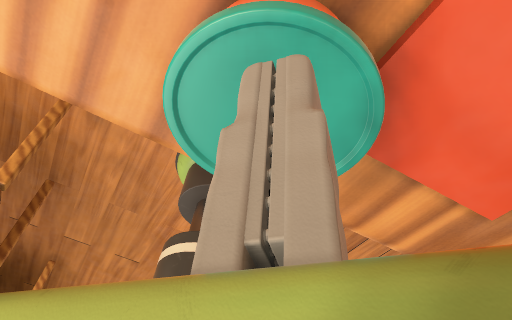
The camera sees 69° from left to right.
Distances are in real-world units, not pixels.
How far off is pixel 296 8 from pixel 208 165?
95mm

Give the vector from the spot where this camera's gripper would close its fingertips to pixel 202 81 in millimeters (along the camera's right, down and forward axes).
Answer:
(-34, 2, 28)

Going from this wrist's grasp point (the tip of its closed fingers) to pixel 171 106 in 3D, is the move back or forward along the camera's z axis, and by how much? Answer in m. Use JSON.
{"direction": "forward", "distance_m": 0.037}

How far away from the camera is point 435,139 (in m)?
0.226

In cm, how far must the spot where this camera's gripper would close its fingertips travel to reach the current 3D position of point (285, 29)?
1.6

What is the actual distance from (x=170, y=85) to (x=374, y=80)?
3.54 inches

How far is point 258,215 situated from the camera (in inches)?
2.94

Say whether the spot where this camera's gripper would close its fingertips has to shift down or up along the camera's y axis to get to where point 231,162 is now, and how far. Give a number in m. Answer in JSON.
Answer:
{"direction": "down", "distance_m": 0.038}

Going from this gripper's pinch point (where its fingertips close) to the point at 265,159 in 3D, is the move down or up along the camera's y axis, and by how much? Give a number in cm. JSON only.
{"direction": "down", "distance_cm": 3.7}

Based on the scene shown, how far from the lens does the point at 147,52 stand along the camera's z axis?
21.6 cm

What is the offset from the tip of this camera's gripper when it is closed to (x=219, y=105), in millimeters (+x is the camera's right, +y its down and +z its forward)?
(-28, 12, 36)

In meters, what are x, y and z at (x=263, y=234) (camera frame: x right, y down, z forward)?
(0.001, 0.014, 0.073)

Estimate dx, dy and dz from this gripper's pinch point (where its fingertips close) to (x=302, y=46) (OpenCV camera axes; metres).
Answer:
(0.009, -0.009, 0.012)

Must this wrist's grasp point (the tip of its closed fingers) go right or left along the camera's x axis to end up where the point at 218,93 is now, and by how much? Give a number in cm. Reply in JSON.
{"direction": "left", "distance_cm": 2.8}

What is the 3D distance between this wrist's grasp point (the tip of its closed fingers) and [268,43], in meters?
0.017

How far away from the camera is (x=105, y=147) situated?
4.576 feet

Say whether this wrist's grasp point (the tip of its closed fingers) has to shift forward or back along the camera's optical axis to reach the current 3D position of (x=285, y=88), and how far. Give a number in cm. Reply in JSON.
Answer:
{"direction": "back", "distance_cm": 3.5}

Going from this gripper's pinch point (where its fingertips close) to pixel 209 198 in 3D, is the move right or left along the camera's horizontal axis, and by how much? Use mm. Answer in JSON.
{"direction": "left", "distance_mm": 20}

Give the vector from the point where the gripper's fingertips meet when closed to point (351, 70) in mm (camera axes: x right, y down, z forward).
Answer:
(30, 0, 17)

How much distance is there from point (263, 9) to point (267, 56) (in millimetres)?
20
